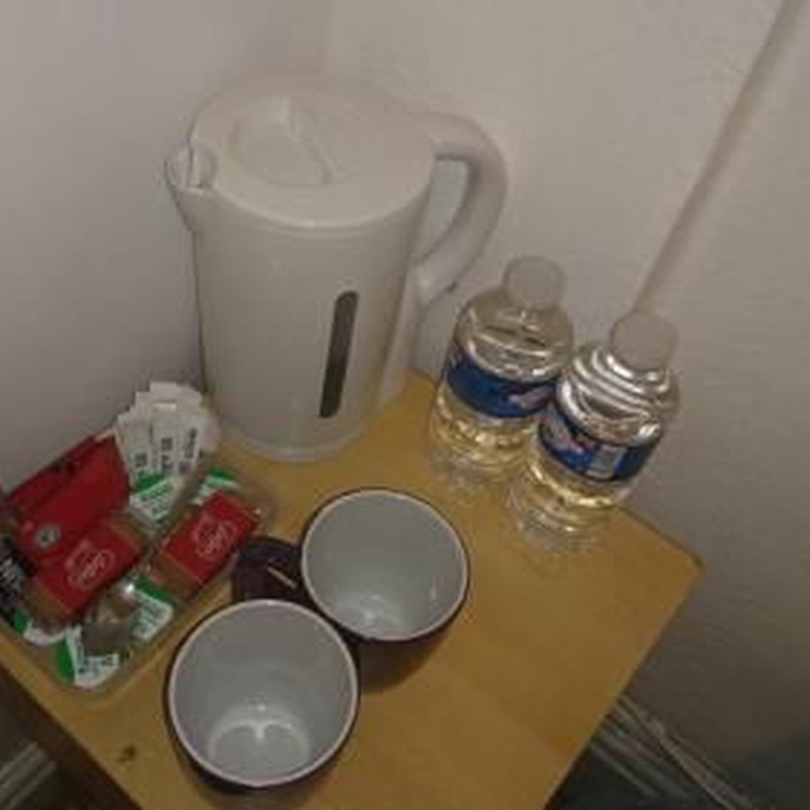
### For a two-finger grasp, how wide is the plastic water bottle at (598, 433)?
6.3 cm

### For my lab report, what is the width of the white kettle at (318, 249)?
19.3 cm

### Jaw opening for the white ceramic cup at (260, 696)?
9.3 cm

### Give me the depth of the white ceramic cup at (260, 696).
54.2 cm

